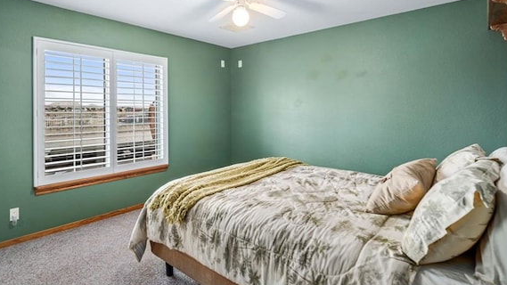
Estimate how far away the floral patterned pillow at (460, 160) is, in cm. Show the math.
Endpoints: (435, 179), (484, 151)
Actual span ≈ 34.6 cm
Span in pixels = √((484 - 435)² + (179 - 151)²) = 56 px
Focal length ≈ 280 px
Distance = focal length · actual span / span in pixels = 280 · 34.6 / 56 = 173.0 cm
